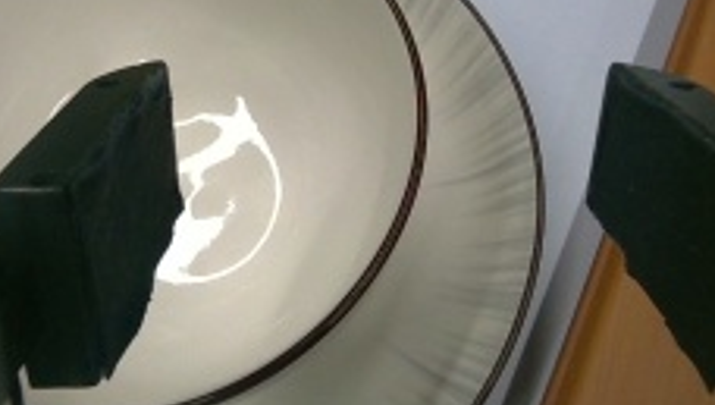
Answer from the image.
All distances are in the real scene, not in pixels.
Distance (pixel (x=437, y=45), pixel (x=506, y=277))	7 centimeters
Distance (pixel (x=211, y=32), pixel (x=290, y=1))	3 centimeters
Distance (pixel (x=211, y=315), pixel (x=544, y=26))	13 centimeters
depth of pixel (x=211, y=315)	19 centimeters
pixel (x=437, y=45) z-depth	19 centimeters
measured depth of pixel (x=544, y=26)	21 centimeters
